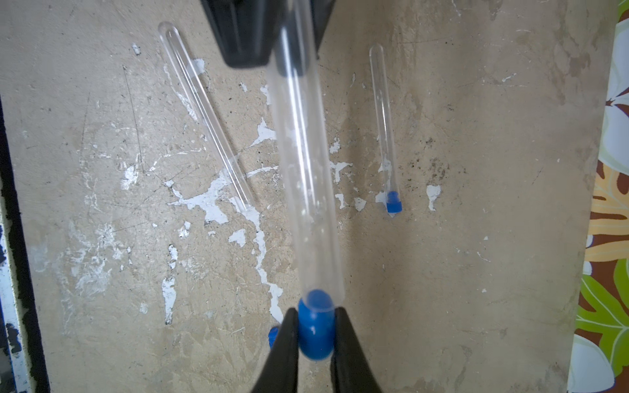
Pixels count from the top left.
1. If paper is unrolled rightward across the image from beyond both, which of the open tube near <204, 112> or the held stopper near <315, 336> vanishes under it second?
the held stopper
2. Would lifting the open tube near <204, 112> straight up in the picture leave it on the right side of the image?
no
3. If the plugged tube near <383, 119> and the held stopper near <315, 336> were lined up directly in front of the lens without changing how far each is from it, which would be at least partly hidden, the plugged tube near <383, 119> or the held stopper near <315, 336>?
the plugged tube
4. If someone wrongly assumed the open tube near <204, 112> and the held stopper near <315, 336> were equally far from the camera, would they underestimate or overestimate how big the held stopper near <315, 336> is compared with the open tube near <204, 112>?
overestimate
